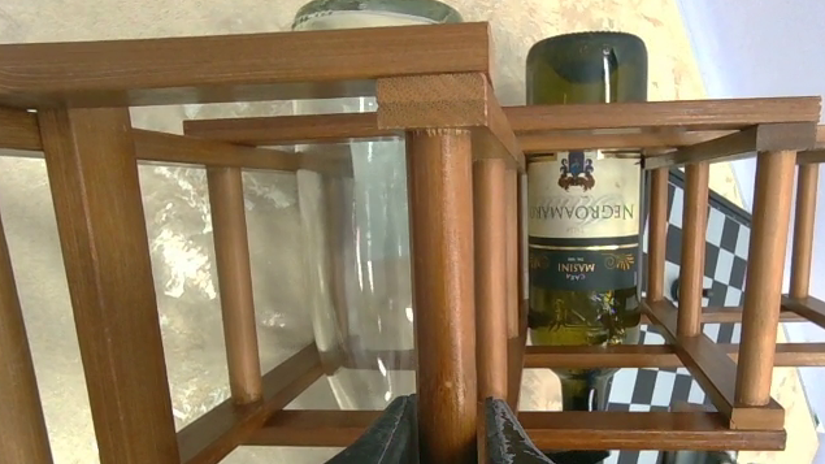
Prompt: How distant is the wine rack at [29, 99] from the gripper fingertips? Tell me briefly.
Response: My estimate: 4.4 in.

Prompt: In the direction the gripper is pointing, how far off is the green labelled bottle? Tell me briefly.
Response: 9.1 in from the fingertips.

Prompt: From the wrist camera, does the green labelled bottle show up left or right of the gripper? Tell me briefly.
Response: Right!

